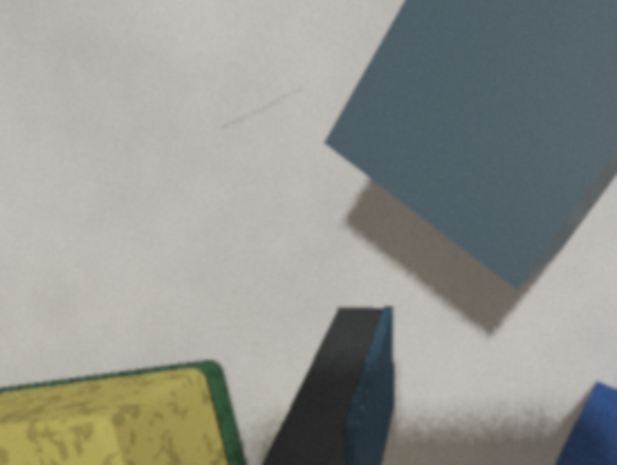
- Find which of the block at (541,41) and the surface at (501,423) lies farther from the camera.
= surface at (501,423)
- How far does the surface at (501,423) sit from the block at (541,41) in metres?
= 0.085
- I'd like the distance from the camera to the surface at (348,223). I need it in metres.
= 0.177
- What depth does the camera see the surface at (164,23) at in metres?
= 0.191
